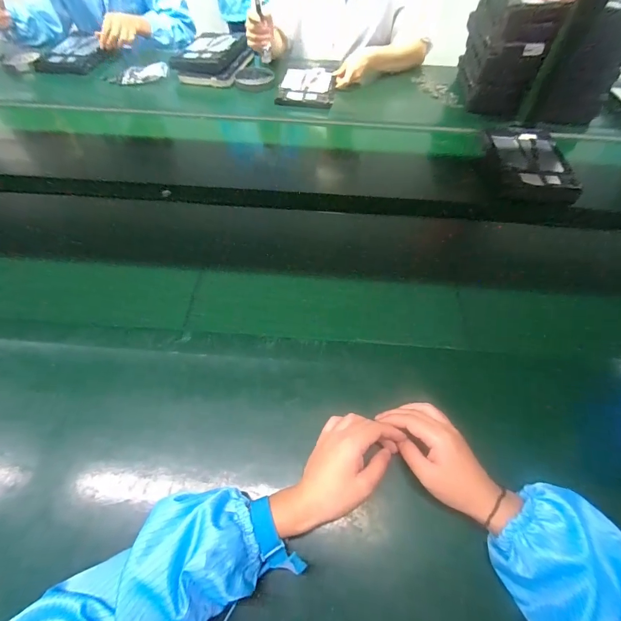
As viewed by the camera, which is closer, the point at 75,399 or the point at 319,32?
the point at 75,399

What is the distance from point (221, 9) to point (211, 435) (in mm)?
1625

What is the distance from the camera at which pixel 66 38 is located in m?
1.08

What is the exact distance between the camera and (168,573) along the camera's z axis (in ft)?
0.89

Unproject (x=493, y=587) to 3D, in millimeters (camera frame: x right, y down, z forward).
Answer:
(185, 280, 329)

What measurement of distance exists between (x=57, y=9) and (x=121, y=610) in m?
1.62

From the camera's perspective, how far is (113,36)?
940mm

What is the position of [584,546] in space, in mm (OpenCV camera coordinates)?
(241, 207, 286)

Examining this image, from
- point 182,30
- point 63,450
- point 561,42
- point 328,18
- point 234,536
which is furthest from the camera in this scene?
point 182,30

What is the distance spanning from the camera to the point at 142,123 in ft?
3.96

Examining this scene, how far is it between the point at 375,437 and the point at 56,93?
1.32m

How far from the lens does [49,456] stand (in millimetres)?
395

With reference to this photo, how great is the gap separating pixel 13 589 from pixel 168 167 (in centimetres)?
138.0

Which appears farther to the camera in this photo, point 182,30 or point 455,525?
point 182,30

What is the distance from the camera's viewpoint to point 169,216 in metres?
0.84

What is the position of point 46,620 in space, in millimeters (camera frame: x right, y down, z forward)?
(-205, 241, 253)

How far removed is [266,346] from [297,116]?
0.95 metres

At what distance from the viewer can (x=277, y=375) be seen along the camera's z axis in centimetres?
45.2

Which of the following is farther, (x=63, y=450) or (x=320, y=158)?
(x=320, y=158)

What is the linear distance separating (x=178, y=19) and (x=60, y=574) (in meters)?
1.47

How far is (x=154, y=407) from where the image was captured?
416 mm

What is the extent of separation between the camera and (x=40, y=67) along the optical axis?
943mm

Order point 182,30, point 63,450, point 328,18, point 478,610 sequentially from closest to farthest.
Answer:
point 478,610 < point 63,450 < point 328,18 < point 182,30
